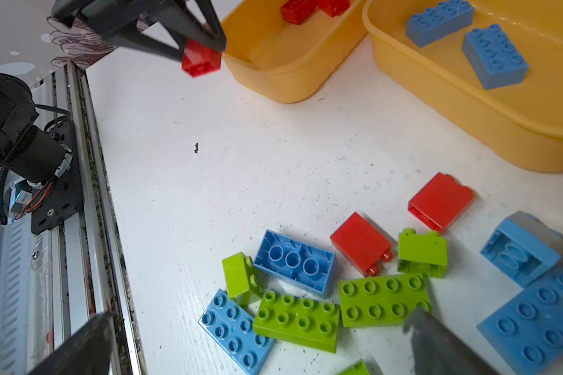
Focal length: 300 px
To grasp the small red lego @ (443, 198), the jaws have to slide right.
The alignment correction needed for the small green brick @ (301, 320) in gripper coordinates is 31 millimetres right and 118 millimetres down.
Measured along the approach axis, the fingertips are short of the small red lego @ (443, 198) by 140 millimetres.
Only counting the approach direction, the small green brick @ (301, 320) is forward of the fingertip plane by 87 millimetres.
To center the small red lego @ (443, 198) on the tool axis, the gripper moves 150 millimetres right and 53 millimetres down.
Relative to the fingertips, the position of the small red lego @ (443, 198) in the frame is higher.
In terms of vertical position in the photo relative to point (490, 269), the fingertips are further down.
